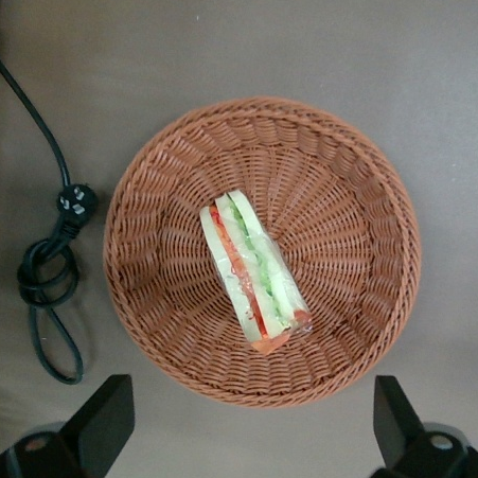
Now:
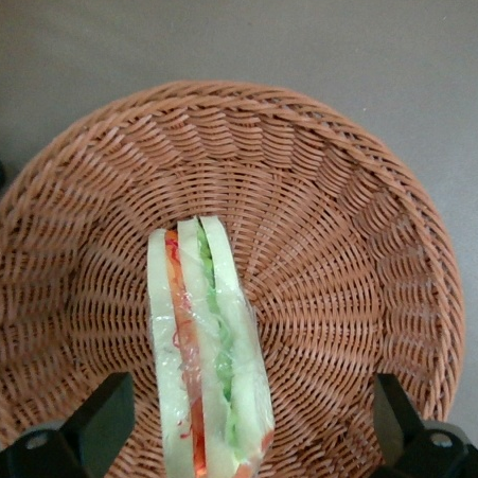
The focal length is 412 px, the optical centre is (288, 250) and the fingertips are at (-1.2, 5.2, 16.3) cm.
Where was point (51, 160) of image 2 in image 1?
[129, 182]
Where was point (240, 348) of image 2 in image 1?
[271, 266]
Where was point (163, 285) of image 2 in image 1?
[217, 241]
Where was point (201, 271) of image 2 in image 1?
[238, 227]
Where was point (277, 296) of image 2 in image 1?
[291, 231]
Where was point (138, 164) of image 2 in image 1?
[179, 168]
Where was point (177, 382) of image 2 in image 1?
[239, 291]
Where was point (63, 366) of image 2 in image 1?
[168, 309]
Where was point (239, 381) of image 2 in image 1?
[274, 283]
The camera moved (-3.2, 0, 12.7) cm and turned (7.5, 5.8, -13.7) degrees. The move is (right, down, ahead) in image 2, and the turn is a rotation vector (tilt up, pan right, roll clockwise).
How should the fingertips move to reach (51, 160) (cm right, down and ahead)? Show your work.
Match in image 1: (129, 182)
Lens distortion: small
Without the rotation = (129, 182) rotated by (-7.5, -5.8, 13.7) degrees = (98, 193)
Shift in x = 98 - 51 = 47 px
Pixels from centre = 98 - 288 = -190 px
Depth = (focal length * move right - pixels from centre * move ahead) / shift = (412 * (-3.2) - (-190) * 12.7) / 47 = (-1318.4 - (-2413)) / 47 = 1094.6 / 47 = 23.3 cm
Right of the camera = (x - centre x) * depth / focal length = (51 - 288) * 23.3 / 412 = -13.4 cm
Down from the camera = (y - centre y) * depth / focal length = (160 - 250) * 23.3 / 412 = -5.1 cm
From the fingertips = (right, down, depth) - fingertips = (-13.4, -5.1, 23.3) - (-1.2, 5.2, 16.3) = (-12.2, -10.3, 7.0) cm
Would the fingertips close on that exact spot? no
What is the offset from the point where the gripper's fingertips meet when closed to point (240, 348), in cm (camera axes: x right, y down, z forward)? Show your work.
Match in image 1: (271, 266)
Lens distortion: small
Without the rotation = (271, 266) rotated by (-7.5, -5.8, 13.7) degrees = (219, 311)
Shift in y = 311 - 348 = -37 px
Pixels from centre = 311 - 250 = 61 px
Depth = (focal length * move down - pixels from centre * move ahead) / shift = (412 * 0 - 61 * 12.7) / (-37) = (0 - 774.7) / (-37) = -774.7 / (-37) = 20.9 cm
Right of the camera = (x - centre x) * depth / focal length = (240 - 288) * 20.9 / 412 = -2.4 cm
Down from the camera = (y - centre y) * depth / focal length = (348 - 250) * 20.9 / 412 = 5.0 cm
From the fingertips = (right, down, depth) - fingertips = (-2.4, 5.0, 20.9) - (-1.2, 5.2, 16.3) = (-1.2, -0.2, 4.6) cm
Would the fingertips close on that exact spot? no
